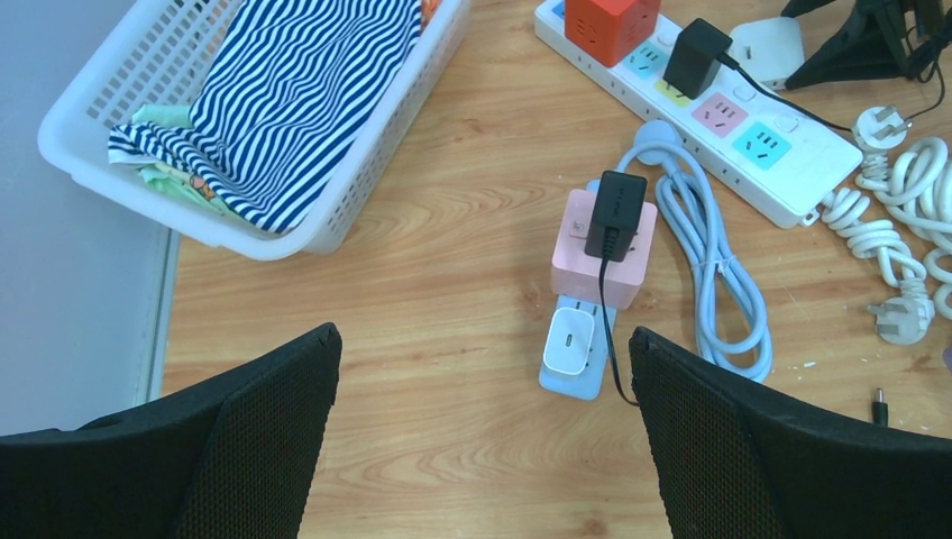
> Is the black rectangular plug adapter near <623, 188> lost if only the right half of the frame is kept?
no
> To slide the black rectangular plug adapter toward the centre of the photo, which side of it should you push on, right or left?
right
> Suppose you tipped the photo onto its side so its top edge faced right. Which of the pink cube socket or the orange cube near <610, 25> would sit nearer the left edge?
the pink cube socket
